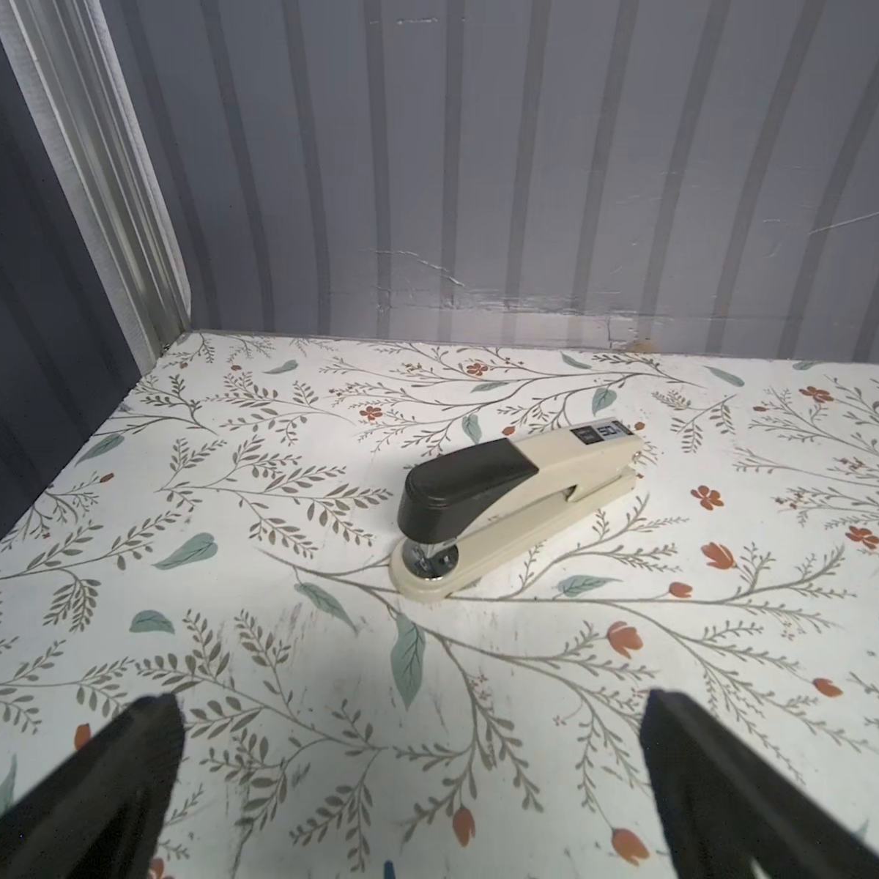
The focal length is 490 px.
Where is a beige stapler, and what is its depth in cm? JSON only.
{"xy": [495, 496], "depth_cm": 22.3}
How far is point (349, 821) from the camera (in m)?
0.18
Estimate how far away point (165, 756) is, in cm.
9.1
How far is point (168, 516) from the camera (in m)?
0.29
